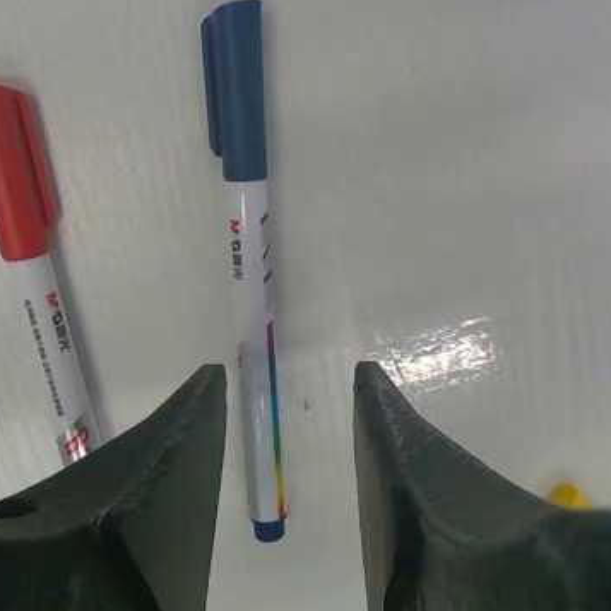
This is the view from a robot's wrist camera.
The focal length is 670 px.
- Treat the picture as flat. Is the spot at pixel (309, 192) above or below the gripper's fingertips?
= Above
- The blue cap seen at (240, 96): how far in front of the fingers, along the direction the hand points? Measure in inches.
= 2.1
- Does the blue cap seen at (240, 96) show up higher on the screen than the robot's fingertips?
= Yes
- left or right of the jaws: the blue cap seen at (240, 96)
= left
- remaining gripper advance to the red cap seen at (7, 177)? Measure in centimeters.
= 3.5
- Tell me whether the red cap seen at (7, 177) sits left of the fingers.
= Yes
